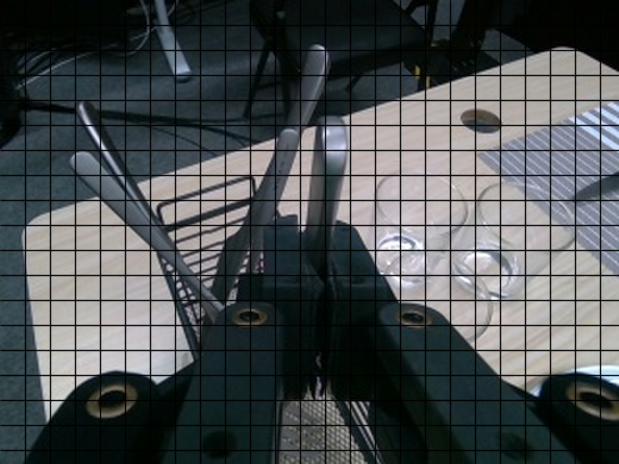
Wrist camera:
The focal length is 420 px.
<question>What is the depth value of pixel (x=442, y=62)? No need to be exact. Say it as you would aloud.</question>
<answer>one thousand seven hundred forty-nine millimetres</answer>
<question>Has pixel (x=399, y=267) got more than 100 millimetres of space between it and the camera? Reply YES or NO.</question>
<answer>YES</answer>
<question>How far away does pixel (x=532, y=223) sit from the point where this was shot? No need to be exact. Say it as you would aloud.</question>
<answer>three hundred eighty-one millimetres</answer>
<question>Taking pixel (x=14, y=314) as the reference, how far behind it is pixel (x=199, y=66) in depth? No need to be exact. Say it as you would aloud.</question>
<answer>seven hundred twenty-seven millimetres</answer>
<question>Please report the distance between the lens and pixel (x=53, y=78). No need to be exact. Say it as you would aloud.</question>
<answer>one thousand six hundred forty-seven millimetres</answer>
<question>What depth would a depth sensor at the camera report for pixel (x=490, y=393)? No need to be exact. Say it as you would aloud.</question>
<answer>fifty-seven millimetres</answer>
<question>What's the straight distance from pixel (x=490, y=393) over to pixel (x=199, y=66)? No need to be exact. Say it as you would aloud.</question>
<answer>one thousand eight hundred eighty-seven millimetres</answer>
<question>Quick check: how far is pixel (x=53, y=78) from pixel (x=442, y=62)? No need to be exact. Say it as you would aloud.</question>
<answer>one thousand six hundred six millimetres</answer>
